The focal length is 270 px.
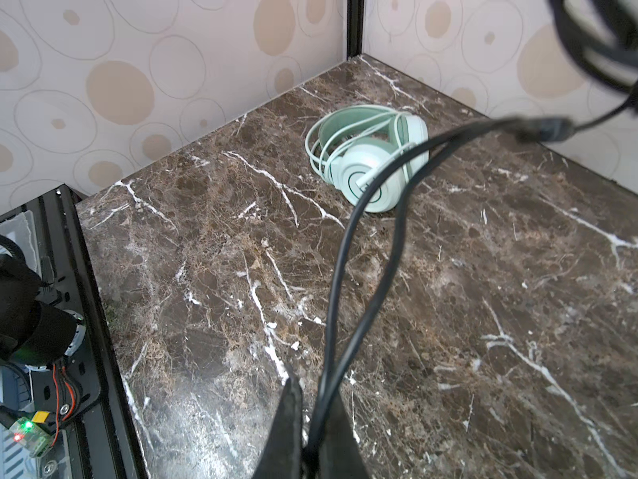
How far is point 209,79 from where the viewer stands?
21.82 inches

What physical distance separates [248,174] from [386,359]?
0.359 m

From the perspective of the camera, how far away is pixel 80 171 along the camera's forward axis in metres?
0.506

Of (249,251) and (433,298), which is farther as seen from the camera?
(249,251)

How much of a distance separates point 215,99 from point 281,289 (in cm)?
45.3

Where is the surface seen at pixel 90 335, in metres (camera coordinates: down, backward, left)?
(0.117, -0.341, 0.297)

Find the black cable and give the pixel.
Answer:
[384,287]

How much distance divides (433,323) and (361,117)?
0.339 meters

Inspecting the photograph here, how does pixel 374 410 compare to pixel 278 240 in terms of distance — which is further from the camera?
pixel 278 240

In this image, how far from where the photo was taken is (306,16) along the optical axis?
0.601 meters

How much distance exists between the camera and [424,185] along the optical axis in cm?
44.3

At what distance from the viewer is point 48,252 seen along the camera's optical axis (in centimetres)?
41.9

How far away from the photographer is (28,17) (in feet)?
1.177

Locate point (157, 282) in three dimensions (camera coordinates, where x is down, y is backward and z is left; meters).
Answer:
(0.058, -0.384, 0.235)

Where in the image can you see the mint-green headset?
(372, 166)

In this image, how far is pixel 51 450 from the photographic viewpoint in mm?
282

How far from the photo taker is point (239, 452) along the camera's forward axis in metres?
0.278

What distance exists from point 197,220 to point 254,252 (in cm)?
12.0

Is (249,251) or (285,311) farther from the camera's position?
(249,251)
